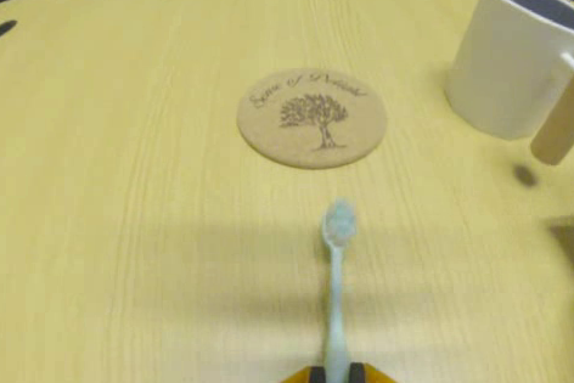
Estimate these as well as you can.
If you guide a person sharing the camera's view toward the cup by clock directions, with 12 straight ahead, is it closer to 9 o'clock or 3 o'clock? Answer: 3 o'clock
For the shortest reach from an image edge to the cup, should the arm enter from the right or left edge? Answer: right
